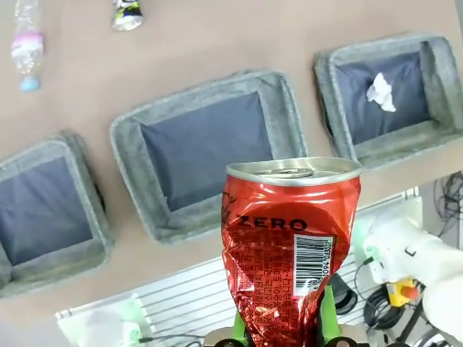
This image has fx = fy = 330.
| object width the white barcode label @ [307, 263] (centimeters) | 1.3 |
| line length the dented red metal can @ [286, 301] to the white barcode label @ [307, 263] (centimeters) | 1.6 |
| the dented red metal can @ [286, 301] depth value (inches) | 4.6 |
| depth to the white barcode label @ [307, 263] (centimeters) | 11.4 |
